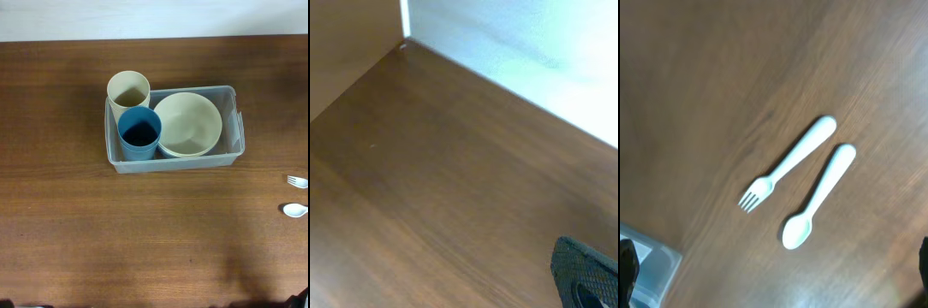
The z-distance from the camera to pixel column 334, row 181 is 0.57m.
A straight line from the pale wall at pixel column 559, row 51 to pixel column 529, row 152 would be 0.21m long.
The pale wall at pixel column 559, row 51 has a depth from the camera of 0.56m.
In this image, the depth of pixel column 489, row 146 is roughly 0.64m.
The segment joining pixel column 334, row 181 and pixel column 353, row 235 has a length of 0.13m.
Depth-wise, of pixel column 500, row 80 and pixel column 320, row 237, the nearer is pixel column 320, row 237.
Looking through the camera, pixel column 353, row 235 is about 0.52m away.
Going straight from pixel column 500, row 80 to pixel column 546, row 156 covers 0.22m.
